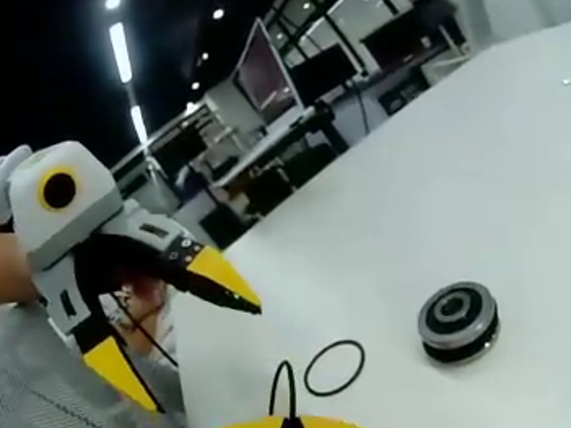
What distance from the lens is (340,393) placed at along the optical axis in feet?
0.578

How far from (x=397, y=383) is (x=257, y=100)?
2.977 ft

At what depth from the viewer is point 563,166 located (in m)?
0.210

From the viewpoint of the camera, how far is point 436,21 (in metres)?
1.962

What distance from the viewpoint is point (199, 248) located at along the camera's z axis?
0.643 feet

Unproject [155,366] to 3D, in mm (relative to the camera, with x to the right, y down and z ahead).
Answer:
(-146, 166, 335)

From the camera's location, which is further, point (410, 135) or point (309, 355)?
point (410, 135)

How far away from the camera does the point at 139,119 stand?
14.431ft

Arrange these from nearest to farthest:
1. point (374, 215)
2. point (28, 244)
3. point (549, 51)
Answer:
1. point (28, 244)
2. point (374, 215)
3. point (549, 51)

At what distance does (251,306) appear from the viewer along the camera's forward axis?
0.176 meters

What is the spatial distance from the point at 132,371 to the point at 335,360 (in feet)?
0.411

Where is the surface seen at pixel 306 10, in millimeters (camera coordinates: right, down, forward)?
(257, -2647, 3905)

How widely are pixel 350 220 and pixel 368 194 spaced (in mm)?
56

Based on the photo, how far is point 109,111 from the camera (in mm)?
3769

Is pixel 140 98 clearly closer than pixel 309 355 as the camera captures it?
No

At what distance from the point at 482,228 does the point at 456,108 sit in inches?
15.30

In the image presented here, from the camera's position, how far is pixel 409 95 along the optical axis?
2.097 m
